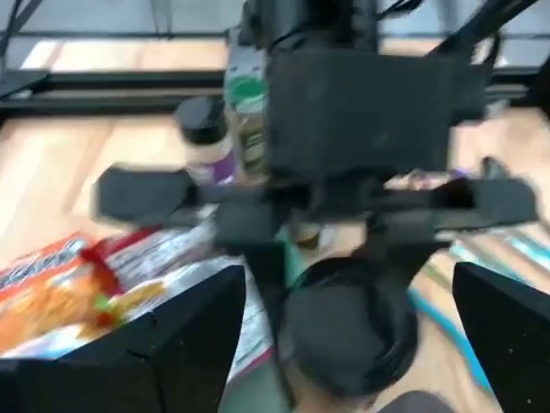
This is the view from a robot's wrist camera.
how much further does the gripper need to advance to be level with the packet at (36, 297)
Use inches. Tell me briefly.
4.3 inches ahead.
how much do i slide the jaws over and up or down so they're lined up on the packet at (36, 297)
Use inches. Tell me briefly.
7.5 inches to the left and 3.2 inches down.
